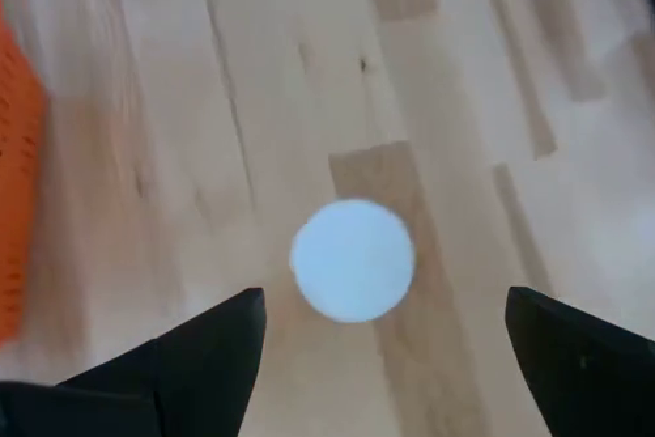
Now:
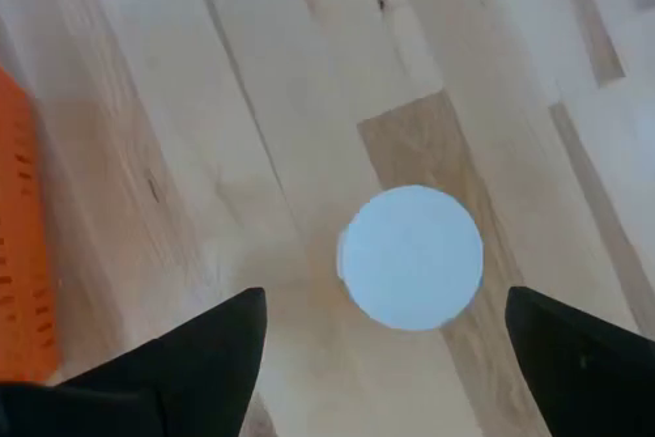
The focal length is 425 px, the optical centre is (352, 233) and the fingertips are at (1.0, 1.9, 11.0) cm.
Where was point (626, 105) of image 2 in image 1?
[559, 177]
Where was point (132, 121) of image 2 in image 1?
[133, 122]
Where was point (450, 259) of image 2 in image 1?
[385, 264]
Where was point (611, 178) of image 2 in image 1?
[541, 233]
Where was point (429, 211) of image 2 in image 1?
[372, 222]
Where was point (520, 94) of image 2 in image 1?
[470, 153]
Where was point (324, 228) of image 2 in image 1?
[287, 238]
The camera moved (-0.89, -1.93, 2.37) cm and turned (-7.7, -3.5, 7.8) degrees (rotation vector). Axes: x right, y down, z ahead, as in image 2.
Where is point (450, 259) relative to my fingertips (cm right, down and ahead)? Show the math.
Same point in image 1: (385, 264)
Lens distortion: small
With the camera's turn undone = (385, 264) rotated by (7.7, 3.5, -7.8) degrees = (411, 200)
Parallax in y = 200 - 259 = -59 px
Pixels from centre = 200 - 233 = -33 px
Depth = (focal length · move down - pixels from centre · move ahead) / parallax = (425 · (-1.93) - (-33) · 2.37) / (-59) = (-820.25 - (-78.21)) / (-59) = -742.04 / (-59) = 12.6 cm
Right of the camera = (x - centre x) · depth / focal length = (450 - 352) · 12.6 / 425 = 2.9 cm
Down from the camera = (y - centre y) · depth / focal length = (259 - 233) · 12.6 / 425 = 0.8 cm
From the fingertips = (right, down, depth) - fingertips = (2.9, 0.8, 12.6) - (1.0, 1.9, 11.0) = (1.9, -1.1, 1.6) cm
Between the fingers? no
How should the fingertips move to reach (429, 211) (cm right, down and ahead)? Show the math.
Same point in image 1: (372, 222)
Lens distortion: small
With the camera's turn undone = (372, 222) rotated by (7.7, 3.5, -7.8) degrees = (393, 160)
Parallax in y = 160 - 211 = -51 px
Pixels from centre = 160 - 233 = -73 px
Depth = (focal length · move down - pixels from centre · move ahead) / parallax = (425 · (-1.93) - (-73) · 2.37) / (-51) = (-820.25 - (-173.01)) / (-51) = -647.24 / (-51) = 12.7 cm
Right of the camera = (x - centre x) · depth / focal length = (429 - 352) · 12.7 / 425 = 2.3 cm
Down from the camera = (y - centre y) · depth / focal length = (211 - 233) · 12.7 / 425 = -0.7 cm
From the fingertips = (right, down, depth) - fingertips = (2.3, -0.7, 12.7) - (1.0, 1.9, 11.0) = (1.3, -2.6, 1.7) cm
Between the fingers? no
